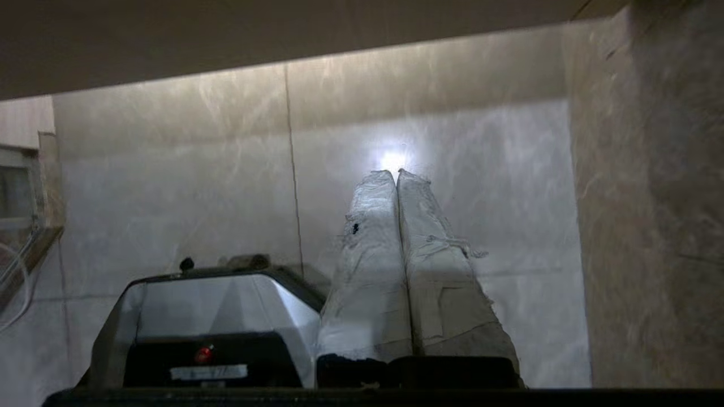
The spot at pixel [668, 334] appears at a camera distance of 48.3 cm.
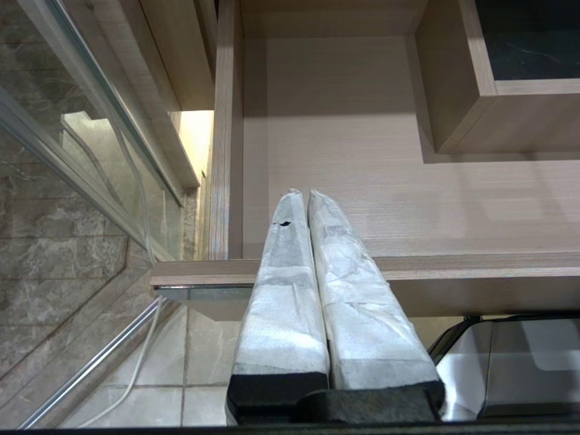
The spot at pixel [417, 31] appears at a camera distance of 54.3 cm.
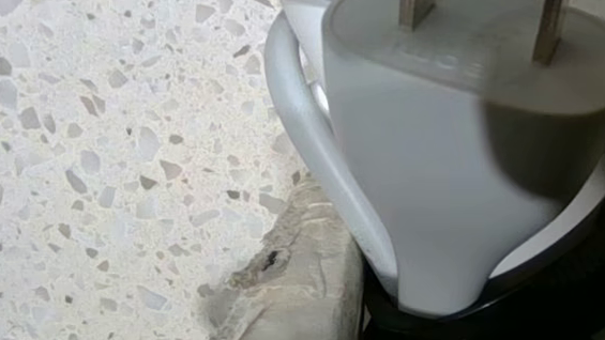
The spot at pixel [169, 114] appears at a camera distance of 14.6 cm.
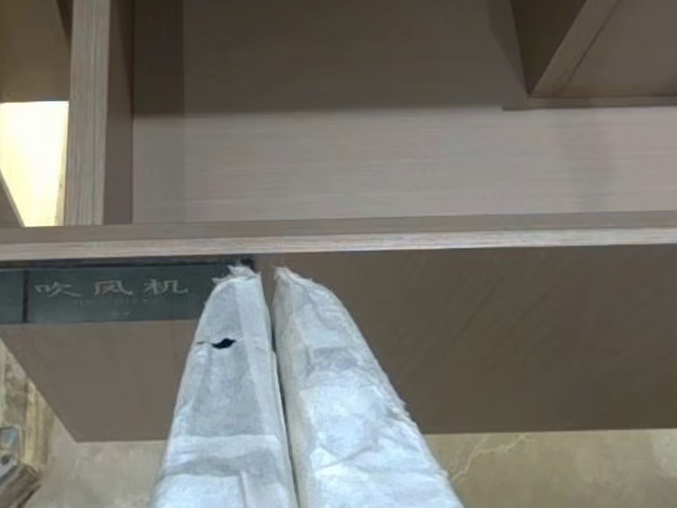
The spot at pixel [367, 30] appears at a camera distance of 55.3 cm.
